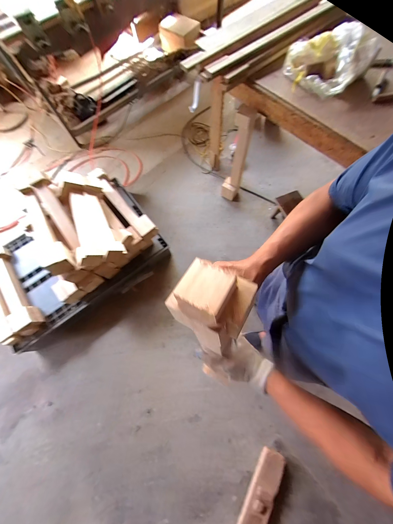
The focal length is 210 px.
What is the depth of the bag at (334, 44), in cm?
94.9
